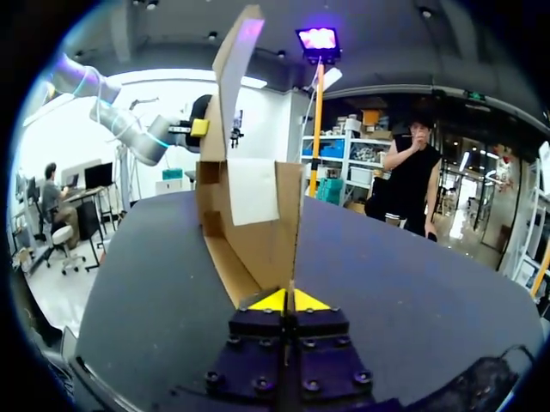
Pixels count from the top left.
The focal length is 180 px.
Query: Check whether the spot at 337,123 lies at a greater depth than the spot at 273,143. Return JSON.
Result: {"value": false}
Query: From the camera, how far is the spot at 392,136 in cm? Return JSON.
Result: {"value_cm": 200.3}
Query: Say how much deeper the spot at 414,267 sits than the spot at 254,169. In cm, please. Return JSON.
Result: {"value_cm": 12.9}
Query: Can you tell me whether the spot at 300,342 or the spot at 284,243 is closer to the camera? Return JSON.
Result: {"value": "spot at 300,342"}
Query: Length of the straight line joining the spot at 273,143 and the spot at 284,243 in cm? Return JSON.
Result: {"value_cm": 380.6}
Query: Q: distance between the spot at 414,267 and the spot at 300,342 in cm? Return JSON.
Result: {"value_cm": 29.0}
